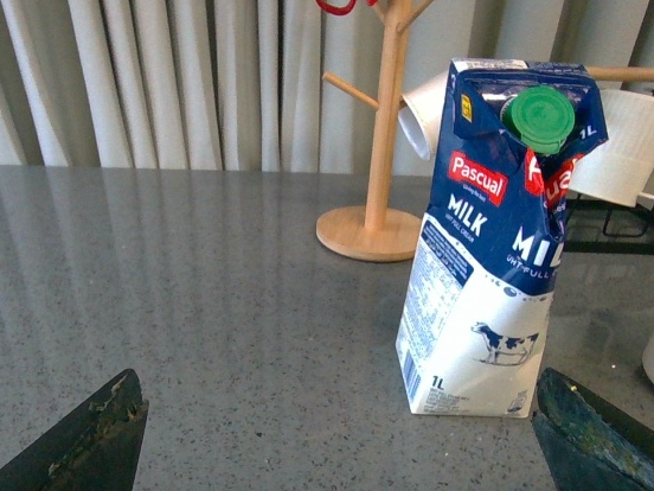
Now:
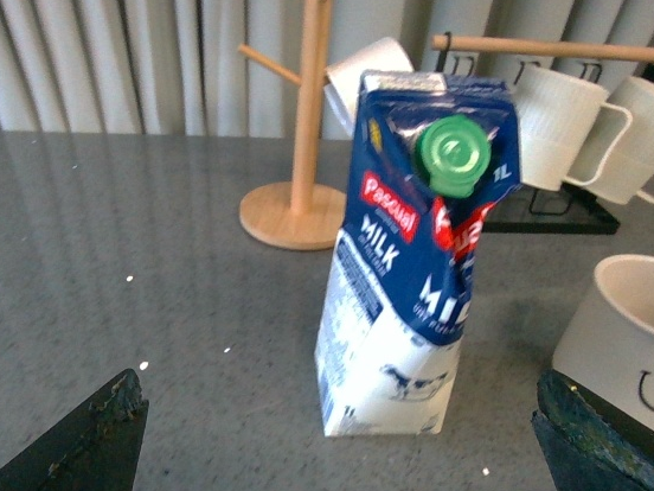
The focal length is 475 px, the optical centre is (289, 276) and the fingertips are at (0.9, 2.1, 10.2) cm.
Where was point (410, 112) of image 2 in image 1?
[498, 86]
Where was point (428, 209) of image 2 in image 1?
[518, 165]
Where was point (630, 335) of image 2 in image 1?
out of view
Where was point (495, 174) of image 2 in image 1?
[582, 134]
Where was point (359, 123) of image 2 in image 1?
[447, 108]
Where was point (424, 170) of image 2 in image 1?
[515, 129]
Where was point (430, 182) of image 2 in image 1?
[521, 139]
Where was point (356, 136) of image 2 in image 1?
[442, 126]
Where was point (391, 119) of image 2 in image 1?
[481, 91]
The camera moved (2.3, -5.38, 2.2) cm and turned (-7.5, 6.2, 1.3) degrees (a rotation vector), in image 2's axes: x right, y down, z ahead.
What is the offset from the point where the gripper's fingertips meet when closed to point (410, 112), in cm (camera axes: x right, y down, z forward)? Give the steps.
In image 1: (498, 86)
Lens distortion: small
Corrected for the turn = (498, 86) rotated by (7.5, -6.2, -1.3) degrees = (445, 15)
Disparity in y = 15 − 112 = -97 px
Pixels from centre = 15 − 276 = -261 px
Depth = (focal length × move down − pixels from centre × move ahead) / disparity = (475 × (-5.38) − (-261) × 2.2) / (-97) = (-2555.5 − (-574.2)) / (-97) = -1981.3 / (-97) = 20.4 cm
Right of the camera = (x − centre x) × depth / focal length = (410 − 289) × 20.4 / 475 = 5.2 cm
Down from the camera = (y − centre y) × depth / focal length = (112 − 276) × 20.4 / 475 = -7.0 cm
From the fingertips = (right, down, depth) − fingertips = (5.2, -7.0, 20.4) − (0.9, 2.1, 10.2) = (4.3, -9.1, 10.2) cm
Would closing now pinch that exact spot? no
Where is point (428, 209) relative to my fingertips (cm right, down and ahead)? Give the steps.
In image 1: (518, 165)
Lens distortion: small
Corrected for the turn = (518, 165) rotated by (7.5, -6.2, -1.3) degrees = (462, 99)
Disparity in y = 99 − 209 = -110 px
Pixels from centre = 99 − 276 = -177 px
Depth = (focal length × move down − pixels from centre × move ahead) / disparity = (475 × (-5.38) − (-177) × 2.2) / (-110) = (-2555.5 − (-389.4)) / (-110) = -2166.1 / (-110) = 19.7 cm
Right of the camera = (x − centre x) × depth / focal length = (428 − 289) × 19.7 / 475 = 5.8 cm
Down from the camera = (y − centre y) × depth / focal length = (209 − 276) × 19.7 / 475 = -2.8 cm
From the fingertips = (right, down, depth) − fingertips = (5.8, -2.8, 19.7) − (0.9, 2.1, 10.2) = (4.9, -4.9, 9.5) cm
Would closing now pinch that exact spot? no
